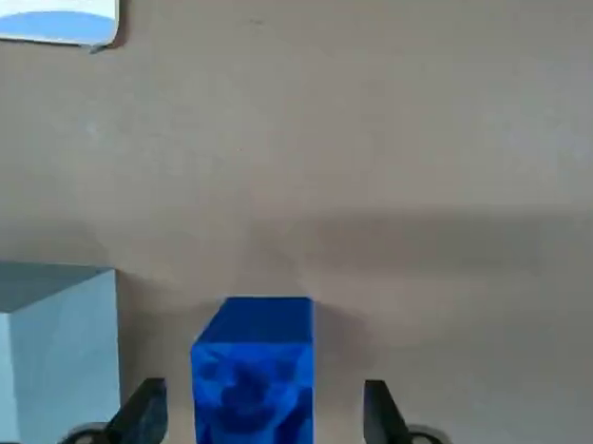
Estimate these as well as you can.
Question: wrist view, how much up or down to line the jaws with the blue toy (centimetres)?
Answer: Up: 0.9 centimetres.

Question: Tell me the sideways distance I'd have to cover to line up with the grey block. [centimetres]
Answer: Left: 8.8 centimetres.

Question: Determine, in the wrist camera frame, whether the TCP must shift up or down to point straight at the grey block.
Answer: Up.

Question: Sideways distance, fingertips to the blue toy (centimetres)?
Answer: Left: 0.4 centimetres.

